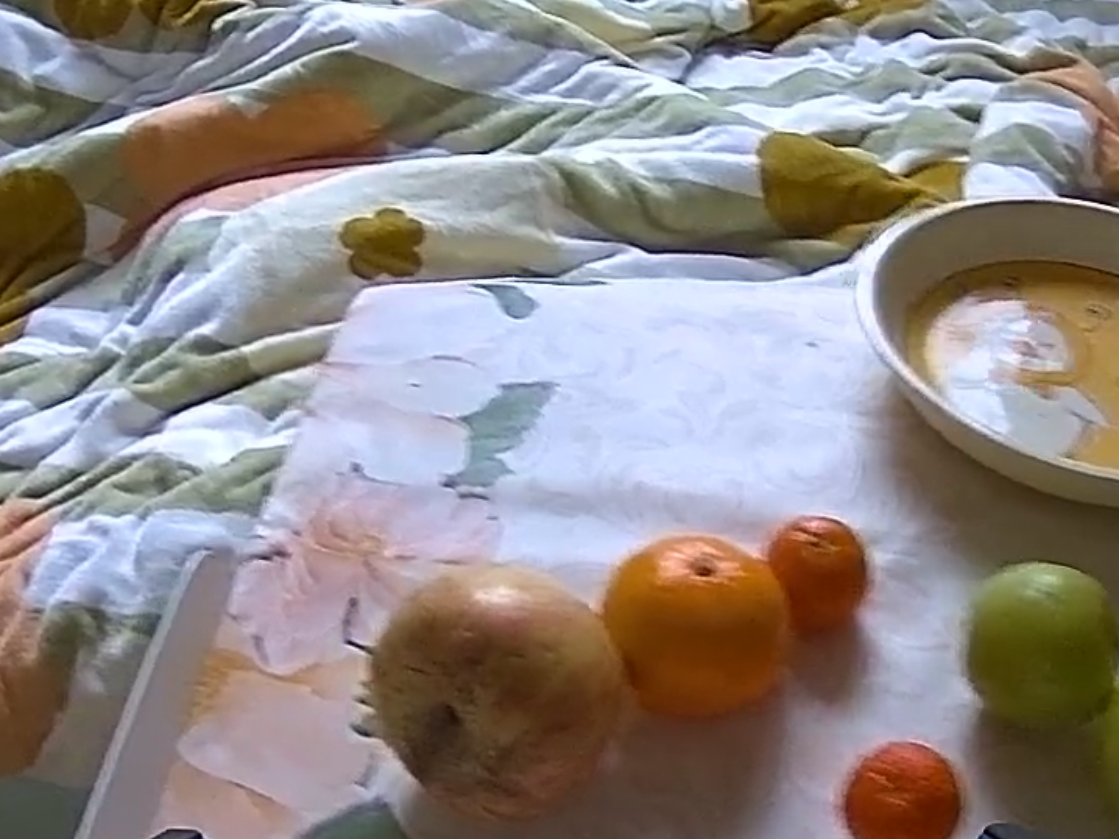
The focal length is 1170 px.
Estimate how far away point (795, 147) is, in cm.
85.5
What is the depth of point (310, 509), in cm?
42.9
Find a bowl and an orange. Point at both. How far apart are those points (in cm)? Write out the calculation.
Bowl: pixel (948, 242), depth ≈ 48.9 cm
Orange: pixel (697, 615), depth ≈ 33.1 cm
Offset across the image ≈ 20.5 cm
Depth offset = 48.9 - 33.1 = 15.8 cm
Straight-line distance = √(offset across the image² + depth offset²) = √(20.5² + 15.8²) = 25.9 cm
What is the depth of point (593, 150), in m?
0.913
